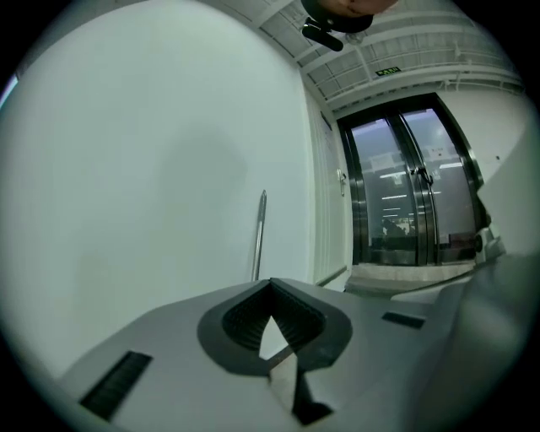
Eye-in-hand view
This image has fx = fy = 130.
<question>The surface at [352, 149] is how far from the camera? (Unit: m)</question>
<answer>It's roughly 1.823 m from the lens.</answer>
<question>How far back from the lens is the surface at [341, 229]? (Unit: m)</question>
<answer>1.240 m, roughly.</answer>
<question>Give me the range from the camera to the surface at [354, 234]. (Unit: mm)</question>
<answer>Depth: 1586 mm.</answer>
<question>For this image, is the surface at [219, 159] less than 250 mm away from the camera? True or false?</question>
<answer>false</answer>
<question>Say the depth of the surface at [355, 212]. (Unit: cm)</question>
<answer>About 163.9 cm.</answer>
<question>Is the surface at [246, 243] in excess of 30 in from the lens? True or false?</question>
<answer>false</answer>
